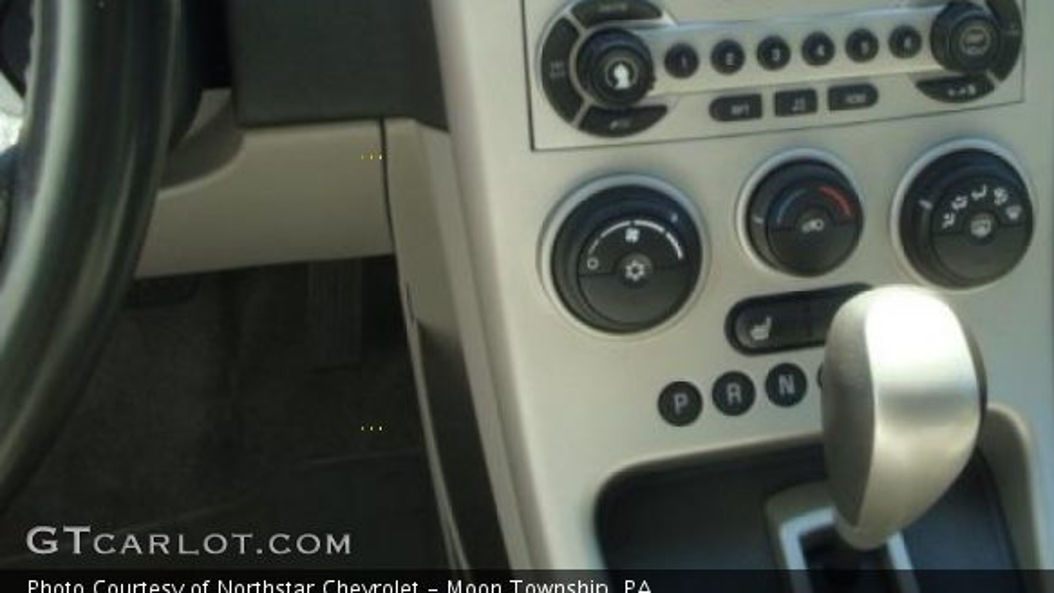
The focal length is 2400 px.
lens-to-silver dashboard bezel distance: 93.9 cm
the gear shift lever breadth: 5.5 cm
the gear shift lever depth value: 82.2 cm
